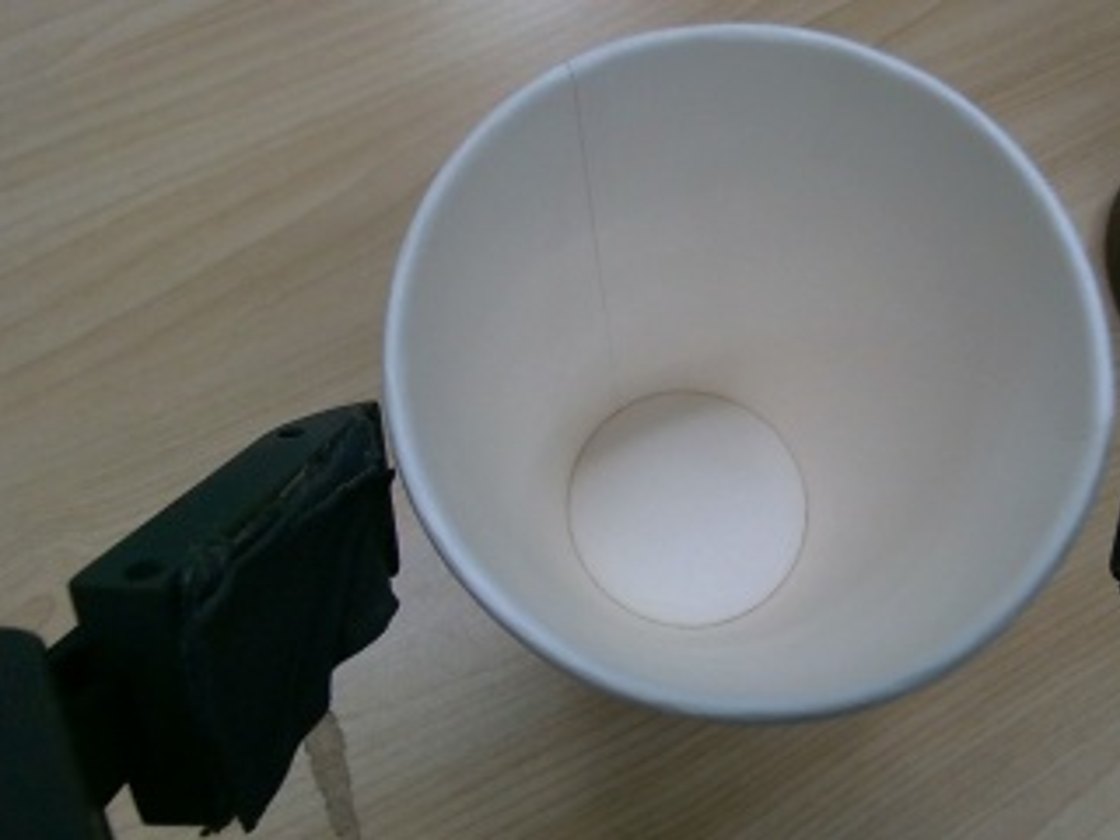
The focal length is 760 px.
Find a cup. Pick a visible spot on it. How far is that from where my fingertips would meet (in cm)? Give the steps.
Where the fingertips would meet: at (740, 470), depth ≈ 11.4 cm
Cup: at (687, 264), depth ≈ 14.4 cm
Forward = object depth − fingertip depth = 14.4 − 11.4 = 3.0 cm
Right of the fingertips ≈ -0.7 cm
Down from the fingertips ≈ -3.7 cm
Straight-line distance = √(forward² + right² + down²) = √(3.0² + (-0.7)² + (-3.7)²) = 4.8 cm
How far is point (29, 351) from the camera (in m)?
0.197
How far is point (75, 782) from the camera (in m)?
0.049
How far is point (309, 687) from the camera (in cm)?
7.4
